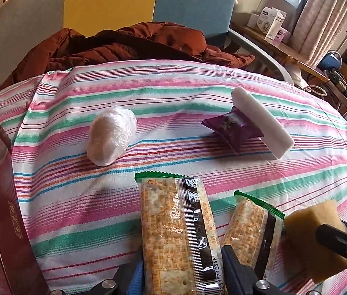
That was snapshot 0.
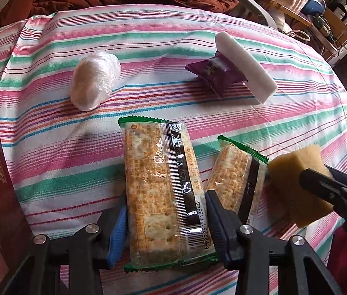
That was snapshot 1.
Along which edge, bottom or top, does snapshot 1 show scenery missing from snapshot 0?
Bottom.
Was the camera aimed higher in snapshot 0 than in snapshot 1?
Yes.
